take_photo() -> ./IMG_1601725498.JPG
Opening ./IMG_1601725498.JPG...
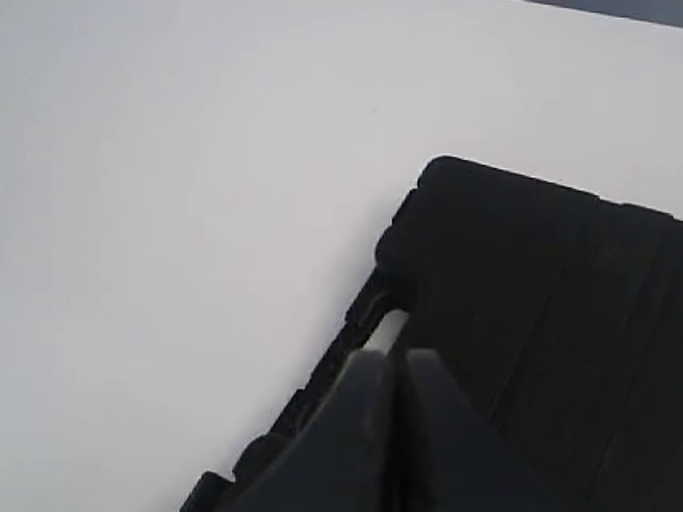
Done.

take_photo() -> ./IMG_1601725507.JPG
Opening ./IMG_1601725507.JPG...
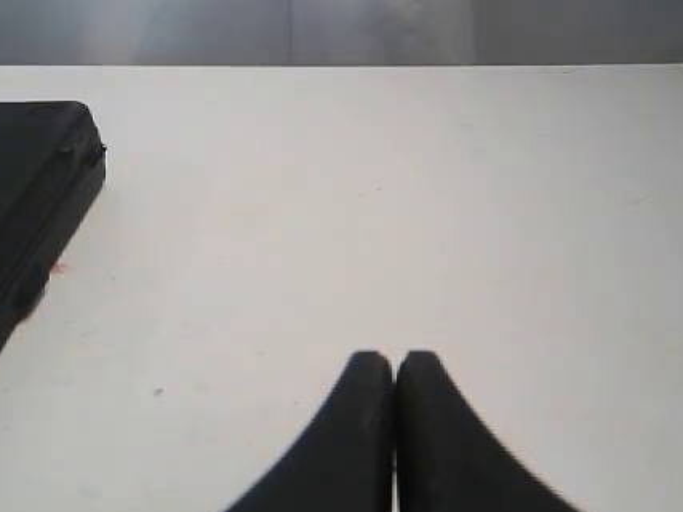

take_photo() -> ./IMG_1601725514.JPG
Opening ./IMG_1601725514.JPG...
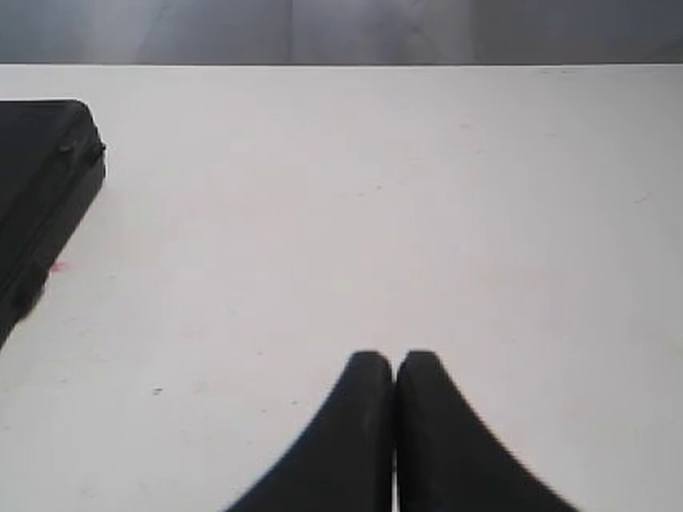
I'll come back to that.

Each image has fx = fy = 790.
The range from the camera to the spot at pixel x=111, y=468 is 33.8 cm.
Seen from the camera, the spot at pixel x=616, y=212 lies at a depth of 47.3 cm.
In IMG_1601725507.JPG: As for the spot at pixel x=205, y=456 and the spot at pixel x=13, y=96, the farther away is the spot at pixel x=13, y=96.
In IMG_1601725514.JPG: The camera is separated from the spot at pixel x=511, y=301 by 41.1 cm.
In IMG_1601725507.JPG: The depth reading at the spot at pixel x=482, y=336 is 39.1 cm.
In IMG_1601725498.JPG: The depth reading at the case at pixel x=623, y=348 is 35.6 cm.
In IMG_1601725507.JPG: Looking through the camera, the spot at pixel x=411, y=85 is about 63.5 cm away.
